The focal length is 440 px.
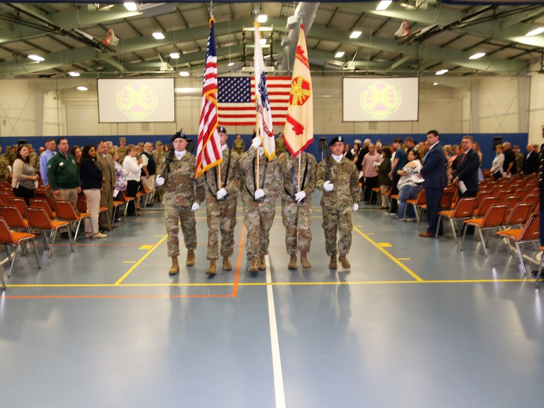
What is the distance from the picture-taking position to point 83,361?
342 cm

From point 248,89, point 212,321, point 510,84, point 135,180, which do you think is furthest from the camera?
point 510,84

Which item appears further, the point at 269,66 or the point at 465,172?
the point at 269,66

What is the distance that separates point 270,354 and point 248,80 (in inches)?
632

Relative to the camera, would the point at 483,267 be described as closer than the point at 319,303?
No

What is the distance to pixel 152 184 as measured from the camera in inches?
502

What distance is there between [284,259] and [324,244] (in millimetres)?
1272

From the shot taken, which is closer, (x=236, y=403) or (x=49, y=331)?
(x=236, y=403)

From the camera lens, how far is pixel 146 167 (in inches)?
463

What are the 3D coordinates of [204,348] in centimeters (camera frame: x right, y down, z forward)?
(-56, 120, 365)

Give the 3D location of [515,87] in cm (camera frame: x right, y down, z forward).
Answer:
(1239, -592, 2266)

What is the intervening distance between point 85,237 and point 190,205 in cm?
360

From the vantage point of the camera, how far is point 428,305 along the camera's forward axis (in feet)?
15.4

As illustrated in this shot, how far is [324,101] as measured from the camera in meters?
25.3

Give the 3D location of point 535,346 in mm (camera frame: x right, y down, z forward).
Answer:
(2182, 1180, 3689)

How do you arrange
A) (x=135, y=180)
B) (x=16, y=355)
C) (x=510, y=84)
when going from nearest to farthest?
(x=16, y=355)
(x=135, y=180)
(x=510, y=84)

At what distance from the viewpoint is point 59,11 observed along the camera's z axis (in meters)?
14.3

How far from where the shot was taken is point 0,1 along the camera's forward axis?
527 centimetres

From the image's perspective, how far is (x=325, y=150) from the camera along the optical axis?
5839 mm

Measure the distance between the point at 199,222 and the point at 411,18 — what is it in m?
10.4

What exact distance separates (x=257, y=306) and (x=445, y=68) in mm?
23499

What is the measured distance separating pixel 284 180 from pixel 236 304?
1.95 meters

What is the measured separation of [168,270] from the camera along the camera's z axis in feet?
20.0
